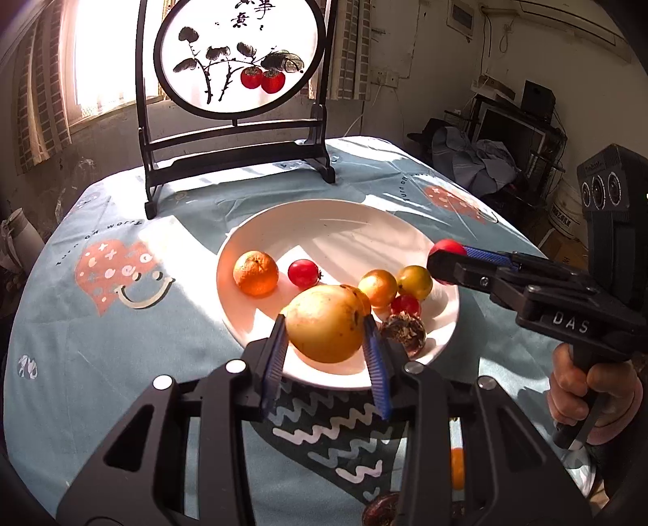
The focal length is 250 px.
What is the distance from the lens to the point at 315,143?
487mm

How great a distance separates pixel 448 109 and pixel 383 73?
1.683 ft

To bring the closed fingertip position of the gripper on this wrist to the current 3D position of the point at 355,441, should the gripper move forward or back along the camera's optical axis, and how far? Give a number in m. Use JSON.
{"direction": "forward", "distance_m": 0.026}

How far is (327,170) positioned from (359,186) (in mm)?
71

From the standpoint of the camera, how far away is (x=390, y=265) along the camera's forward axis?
0.989 feet

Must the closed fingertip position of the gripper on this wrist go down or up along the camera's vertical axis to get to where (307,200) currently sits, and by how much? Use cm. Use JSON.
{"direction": "up", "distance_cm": 11.5}

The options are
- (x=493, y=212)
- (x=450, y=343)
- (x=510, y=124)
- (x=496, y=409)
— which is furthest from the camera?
(x=510, y=124)

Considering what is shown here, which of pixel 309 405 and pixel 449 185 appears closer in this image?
pixel 309 405

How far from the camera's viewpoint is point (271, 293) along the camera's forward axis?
0.251 metres

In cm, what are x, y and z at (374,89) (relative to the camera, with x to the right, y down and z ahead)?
(25.5, -84.5, 102.0)

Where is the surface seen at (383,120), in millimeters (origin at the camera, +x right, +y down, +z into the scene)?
(314, -722, 1136)

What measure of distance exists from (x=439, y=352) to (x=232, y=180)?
44.1 cm

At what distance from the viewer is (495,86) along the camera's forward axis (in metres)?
0.895

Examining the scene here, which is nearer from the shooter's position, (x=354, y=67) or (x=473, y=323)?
(x=473, y=323)

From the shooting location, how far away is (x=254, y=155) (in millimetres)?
445

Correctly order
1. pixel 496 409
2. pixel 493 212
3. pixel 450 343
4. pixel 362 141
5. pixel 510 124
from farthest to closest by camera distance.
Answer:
pixel 510 124 → pixel 362 141 → pixel 493 212 → pixel 450 343 → pixel 496 409

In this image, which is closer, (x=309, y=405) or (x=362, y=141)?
(x=309, y=405)

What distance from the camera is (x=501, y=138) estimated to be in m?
1.066

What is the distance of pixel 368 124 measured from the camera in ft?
3.641

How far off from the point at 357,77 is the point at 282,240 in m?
0.903

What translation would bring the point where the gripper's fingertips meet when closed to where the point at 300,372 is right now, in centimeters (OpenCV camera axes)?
(-1.7, 4.9, 3.8)

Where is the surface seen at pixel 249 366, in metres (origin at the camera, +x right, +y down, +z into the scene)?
(-0.026, 0.037, 0.078)

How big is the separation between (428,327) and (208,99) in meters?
0.483

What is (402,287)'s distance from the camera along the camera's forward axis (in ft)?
0.799

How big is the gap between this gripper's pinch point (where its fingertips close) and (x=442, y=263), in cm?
7.6

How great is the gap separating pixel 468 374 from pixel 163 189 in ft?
1.864

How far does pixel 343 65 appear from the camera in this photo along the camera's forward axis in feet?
2.508
